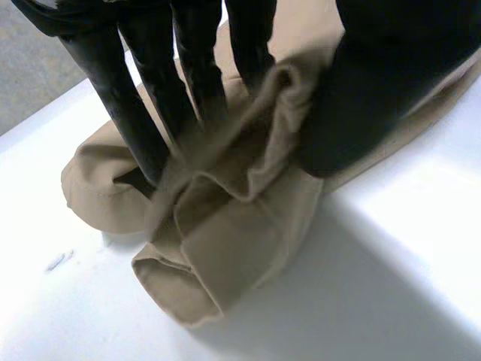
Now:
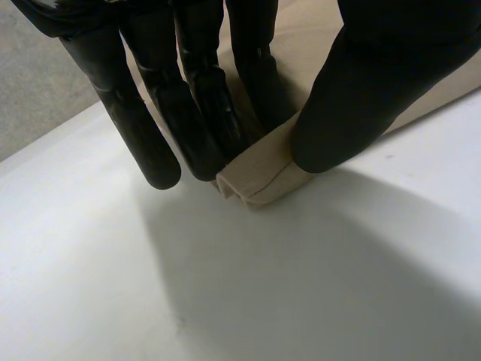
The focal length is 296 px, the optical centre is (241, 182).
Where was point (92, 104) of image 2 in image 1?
[79, 82]
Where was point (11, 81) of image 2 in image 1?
[10, 64]
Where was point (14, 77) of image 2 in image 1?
[12, 60]
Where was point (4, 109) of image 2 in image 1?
[6, 87]
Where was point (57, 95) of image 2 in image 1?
[49, 75]
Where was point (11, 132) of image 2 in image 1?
[14, 107]
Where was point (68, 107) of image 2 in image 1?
[59, 85]
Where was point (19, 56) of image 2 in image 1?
[14, 42]
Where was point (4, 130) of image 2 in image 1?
[8, 105]
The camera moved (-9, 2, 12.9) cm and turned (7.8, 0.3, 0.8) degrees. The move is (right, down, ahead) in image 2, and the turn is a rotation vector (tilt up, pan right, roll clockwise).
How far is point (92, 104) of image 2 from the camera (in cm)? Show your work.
Same point in image 1: (79, 82)
Lens distortion: small
With the camera's turn undone = (79, 82) rotated by (-7.8, -0.3, -0.8) degrees = (82, 127)
Disparity in y = 127 - 104 = 23 px
Pixels from centre = 127 - 182 = -55 px
Depth = (focal length × move down - pixels from centre × move ahead) / disparity = (296 × 2 - (-55) × 12.9) / 23 = (592 - (-709.5)) / 23 = 1301.5 / 23 = 56.6 cm
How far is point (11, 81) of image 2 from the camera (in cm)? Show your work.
Same point in image 1: (10, 64)
Lens distortion: small
With the camera's turn undone = (10, 64) rotated by (-7.8, -0.3, -0.8) degrees = (16, 111)
Disparity in y = 111 - 81 = 30 px
Pixels from centre = 111 - 182 = -71 px
Depth = (focal length × move down - pixels from centre × move ahead) / disparity = (296 × 2 - (-71) × 12.9) / 30 = (592 - (-915.9)) / 30 = 1507.9 / 30 = 50.3 cm
